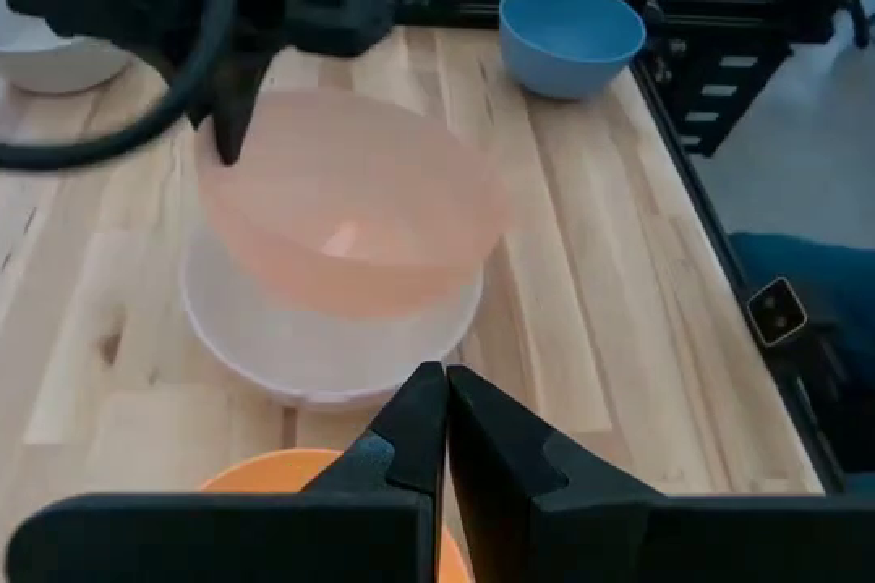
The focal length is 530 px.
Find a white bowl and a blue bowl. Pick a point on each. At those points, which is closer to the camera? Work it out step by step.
White bowl: at (282, 344), depth ~ 36.0 cm
Blue bowl: at (571, 39), depth ~ 58.9 cm
Compare the depths: 36.0 < 58.9
Answer: white bowl
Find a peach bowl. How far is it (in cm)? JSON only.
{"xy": [355, 204], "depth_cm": 34.6}
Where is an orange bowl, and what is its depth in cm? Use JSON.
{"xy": [253, 475], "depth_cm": 28.3}
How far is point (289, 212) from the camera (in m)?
0.327
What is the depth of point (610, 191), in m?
0.505
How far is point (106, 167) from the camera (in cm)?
47.3
